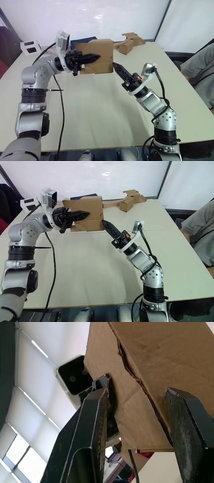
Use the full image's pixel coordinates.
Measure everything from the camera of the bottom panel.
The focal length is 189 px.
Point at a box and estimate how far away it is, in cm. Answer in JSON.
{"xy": [173, 349], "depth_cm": 11.8}
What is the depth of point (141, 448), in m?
0.138
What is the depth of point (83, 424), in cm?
6.8
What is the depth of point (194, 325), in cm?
13.1
